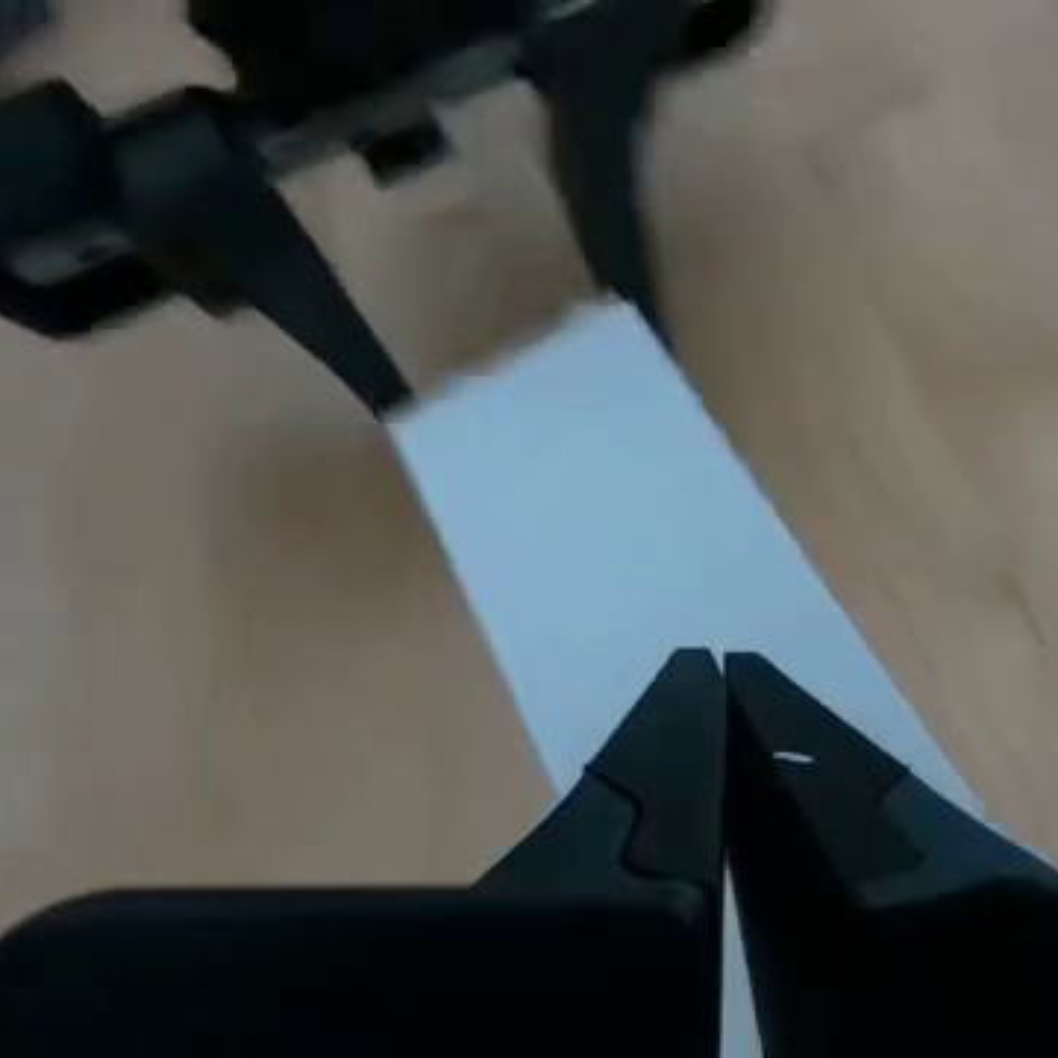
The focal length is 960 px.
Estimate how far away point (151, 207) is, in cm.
17.7
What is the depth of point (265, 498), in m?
0.25
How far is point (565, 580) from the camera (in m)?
0.16
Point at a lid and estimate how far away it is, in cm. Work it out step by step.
Position in the image: (583, 504)
Edges: (528, 730), (795, 543)
Apparent span = sqrt((795 - 528)^2 + (730 - 543)^2) = 326 px
Physical span: about 5.3 cm
Depth = focal length * physical span / apparent span = 960 * 5.3 / 326 = 15.6 cm
